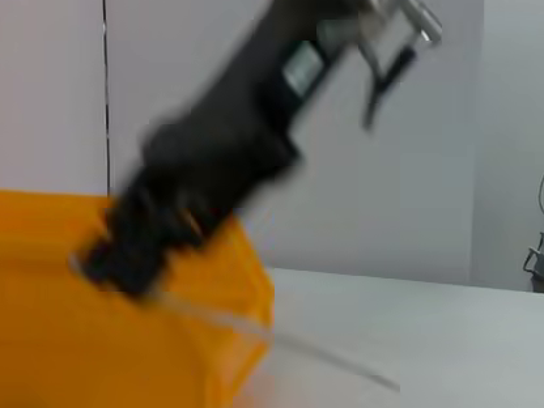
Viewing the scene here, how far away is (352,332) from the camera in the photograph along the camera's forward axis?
645 mm

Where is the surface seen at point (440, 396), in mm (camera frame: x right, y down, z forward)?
(109, 126, 524)

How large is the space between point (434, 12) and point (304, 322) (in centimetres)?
33.7

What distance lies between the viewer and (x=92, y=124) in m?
0.854

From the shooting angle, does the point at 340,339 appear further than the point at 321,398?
Yes

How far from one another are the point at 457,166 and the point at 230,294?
35.9cm

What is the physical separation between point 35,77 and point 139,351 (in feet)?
1.332

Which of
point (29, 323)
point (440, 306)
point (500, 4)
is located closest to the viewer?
point (29, 323)

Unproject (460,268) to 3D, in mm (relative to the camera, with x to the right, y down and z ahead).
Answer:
(193, 66, 818)

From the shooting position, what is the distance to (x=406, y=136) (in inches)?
31.92

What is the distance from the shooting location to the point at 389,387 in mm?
537

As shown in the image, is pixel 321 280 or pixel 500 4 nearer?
pixel 321 280

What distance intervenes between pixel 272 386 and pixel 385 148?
35.3 centimetres

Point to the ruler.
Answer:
(275,336)

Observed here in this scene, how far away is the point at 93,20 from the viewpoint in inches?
33.22

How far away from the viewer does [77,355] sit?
0.433 metres

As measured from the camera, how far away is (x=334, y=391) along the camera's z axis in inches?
20.83

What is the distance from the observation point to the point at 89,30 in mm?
835
